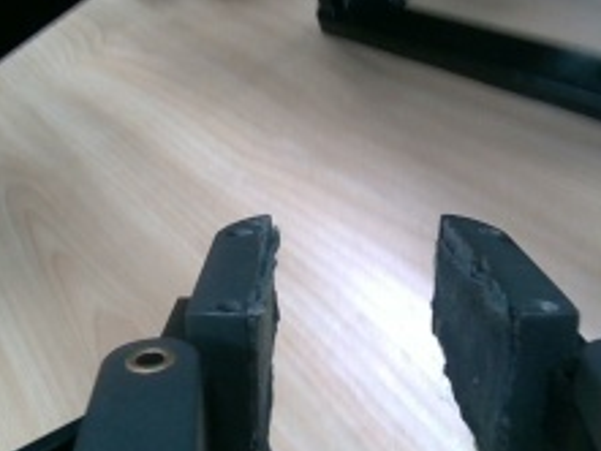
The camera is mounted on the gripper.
pixel (123, 281) observed depth: 29 centimeters
distance from camera to pixel (42, 414): 26 centimeters
pixel (556, 313) observed depth: 7 centimeters
pixel (44, 213) z-depth: 35 centimeters
farther from lens, pixel (297, 425) or pixel (316, 74): Pixel (316, 74)
